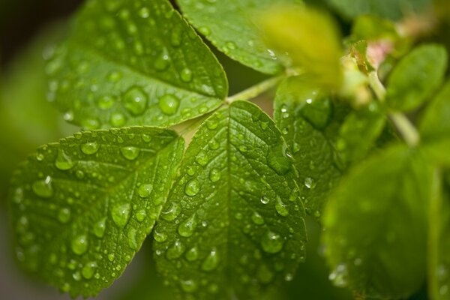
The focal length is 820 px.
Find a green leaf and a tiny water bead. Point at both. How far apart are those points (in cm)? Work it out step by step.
Green leaf: pixel (91, 204), depth ≈ 12.2 cm
Tiny water bead: pixel (135, 100), depth ≈ 12.9 cm
Offset across the image ≈ 1.7 cm
Depth offset = 12.9 − 12.2 = 0.7 cm
Distance = √(offset across the image² + depth offset²) = √(1.7² + 0.7²) = 1.8 cm
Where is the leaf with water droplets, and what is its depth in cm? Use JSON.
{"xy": [232, 211], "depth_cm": 11.7}
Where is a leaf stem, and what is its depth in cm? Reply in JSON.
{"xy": [395, 116], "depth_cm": 11.0}
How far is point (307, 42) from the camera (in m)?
0.10
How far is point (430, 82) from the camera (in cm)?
10.7
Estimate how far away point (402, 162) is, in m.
0.10
